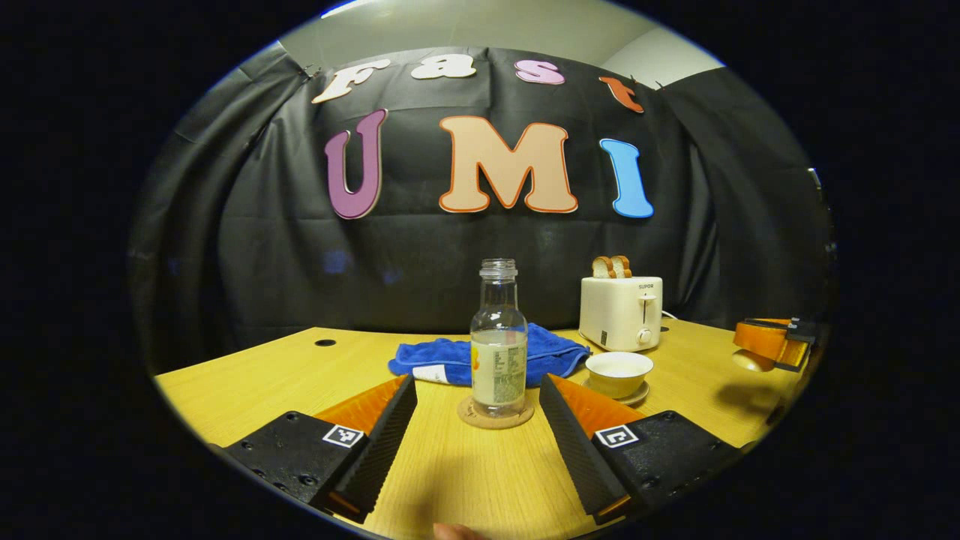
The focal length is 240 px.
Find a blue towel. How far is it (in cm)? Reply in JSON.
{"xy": [435, 361], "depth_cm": 35.2}
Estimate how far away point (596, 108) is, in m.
0.552
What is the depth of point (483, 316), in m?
0.225
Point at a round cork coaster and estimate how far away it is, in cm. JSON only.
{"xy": [471, 417], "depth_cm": 22.9}
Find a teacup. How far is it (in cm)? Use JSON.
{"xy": [618, 370], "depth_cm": 24.1}
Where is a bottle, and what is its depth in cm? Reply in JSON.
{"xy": [498, 325], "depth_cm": 21.8}
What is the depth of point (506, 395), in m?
0.221
